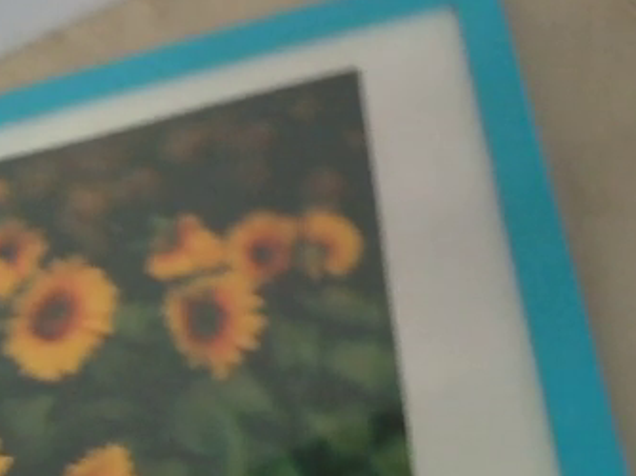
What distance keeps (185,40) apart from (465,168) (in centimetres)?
16.9

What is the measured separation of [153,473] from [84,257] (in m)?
0.109

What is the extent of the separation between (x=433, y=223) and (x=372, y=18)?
0.383 feet

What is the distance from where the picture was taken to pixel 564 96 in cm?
32.1

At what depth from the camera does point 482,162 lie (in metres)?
0.308

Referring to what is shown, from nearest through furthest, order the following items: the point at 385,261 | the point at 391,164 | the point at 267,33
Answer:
the point at 385,261 < the point at 391,164 < the point at 267,33

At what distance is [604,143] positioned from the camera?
305 millimetres

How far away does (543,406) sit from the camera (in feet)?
0.842

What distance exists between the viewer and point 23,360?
31.6cm

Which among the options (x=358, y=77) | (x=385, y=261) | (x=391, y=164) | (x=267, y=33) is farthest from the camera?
(x=267, y=33)

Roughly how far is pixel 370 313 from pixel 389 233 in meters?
0.036

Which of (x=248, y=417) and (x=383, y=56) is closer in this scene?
(x=248, y=417)

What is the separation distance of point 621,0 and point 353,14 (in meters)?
0.120

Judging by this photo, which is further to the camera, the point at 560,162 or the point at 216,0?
the point at 216,0

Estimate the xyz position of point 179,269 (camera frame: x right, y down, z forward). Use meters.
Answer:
(-0.059, 0.014, 0.318)

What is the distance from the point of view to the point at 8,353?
0.321 metres

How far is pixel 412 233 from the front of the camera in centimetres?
30.0

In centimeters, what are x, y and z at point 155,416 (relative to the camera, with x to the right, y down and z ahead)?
(-6.4, 7.0, 28.7)

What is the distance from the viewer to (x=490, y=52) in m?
0.327

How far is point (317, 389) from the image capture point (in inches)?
10.84

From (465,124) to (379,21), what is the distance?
2.90 inches

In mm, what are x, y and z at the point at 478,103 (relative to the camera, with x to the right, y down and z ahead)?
(67, -56, 317)
